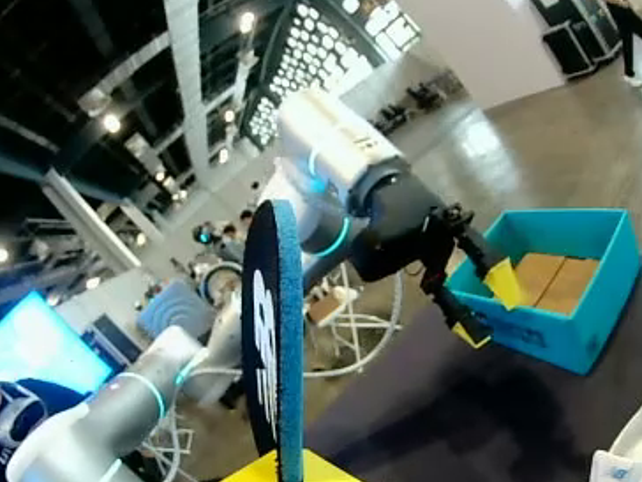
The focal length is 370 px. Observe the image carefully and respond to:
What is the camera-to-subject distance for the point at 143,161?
303.30 inches

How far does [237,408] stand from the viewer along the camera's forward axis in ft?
10.656

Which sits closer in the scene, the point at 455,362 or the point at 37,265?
the point at 455,362

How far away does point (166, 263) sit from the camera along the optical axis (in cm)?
747.6

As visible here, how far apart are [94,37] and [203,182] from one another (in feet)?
14.685

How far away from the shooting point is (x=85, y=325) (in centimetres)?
461.8

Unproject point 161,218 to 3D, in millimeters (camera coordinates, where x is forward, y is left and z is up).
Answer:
(8065, 3651, 641)

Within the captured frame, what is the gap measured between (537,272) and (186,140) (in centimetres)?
845.2

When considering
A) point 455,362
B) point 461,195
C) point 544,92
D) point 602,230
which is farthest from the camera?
point 544,92

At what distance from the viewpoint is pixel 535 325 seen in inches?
22.08

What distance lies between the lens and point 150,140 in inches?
306.35

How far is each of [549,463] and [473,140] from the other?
5.396m

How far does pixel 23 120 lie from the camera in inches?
176.05

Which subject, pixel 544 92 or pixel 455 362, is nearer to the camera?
pixel 455 362

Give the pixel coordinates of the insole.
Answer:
(272, 361)

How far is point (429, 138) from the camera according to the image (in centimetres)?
662.2

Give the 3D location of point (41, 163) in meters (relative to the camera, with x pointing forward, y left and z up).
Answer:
(5.371, 5.036, 1.737)

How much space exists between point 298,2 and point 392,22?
218.6 cm
